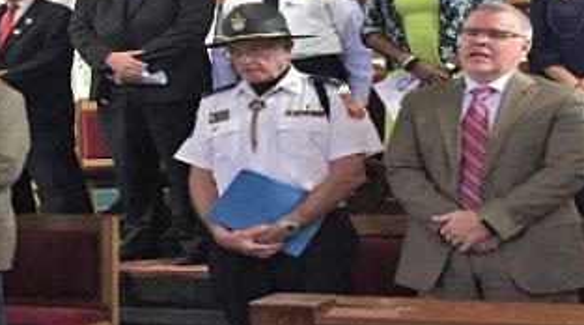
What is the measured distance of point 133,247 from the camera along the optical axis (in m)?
5.43

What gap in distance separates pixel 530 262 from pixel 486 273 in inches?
4.1

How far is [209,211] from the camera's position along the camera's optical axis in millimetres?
3699

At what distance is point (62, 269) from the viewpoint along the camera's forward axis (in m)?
4.87

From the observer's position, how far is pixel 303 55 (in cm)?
492

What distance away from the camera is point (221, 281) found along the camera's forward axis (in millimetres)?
3765

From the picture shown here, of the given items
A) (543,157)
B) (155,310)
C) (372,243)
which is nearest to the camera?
(543,157)

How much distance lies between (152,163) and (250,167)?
166cm

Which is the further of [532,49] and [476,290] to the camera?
[532,49]

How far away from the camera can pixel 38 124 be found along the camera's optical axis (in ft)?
17.3

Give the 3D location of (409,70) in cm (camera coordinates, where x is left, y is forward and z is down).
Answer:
(-38, 465, -30)

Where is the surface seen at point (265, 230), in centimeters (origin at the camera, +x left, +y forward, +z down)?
(7, 360, 17)

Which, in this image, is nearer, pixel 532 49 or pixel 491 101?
pixel 491 101

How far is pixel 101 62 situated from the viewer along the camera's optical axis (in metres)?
5.04

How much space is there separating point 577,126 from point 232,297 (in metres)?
0.99

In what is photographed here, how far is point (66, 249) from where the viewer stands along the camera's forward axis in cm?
486

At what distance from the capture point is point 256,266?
12.1ft

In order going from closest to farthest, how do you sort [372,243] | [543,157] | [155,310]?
[543,157]
[372,243]
[155,310]

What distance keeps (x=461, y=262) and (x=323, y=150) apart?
1.73 feet

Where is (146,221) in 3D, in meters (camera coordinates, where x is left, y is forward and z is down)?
(0.55, 5.41, 0.22)

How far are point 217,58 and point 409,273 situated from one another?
2.05m

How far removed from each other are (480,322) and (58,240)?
2698mm

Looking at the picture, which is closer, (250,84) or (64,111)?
(250,84)
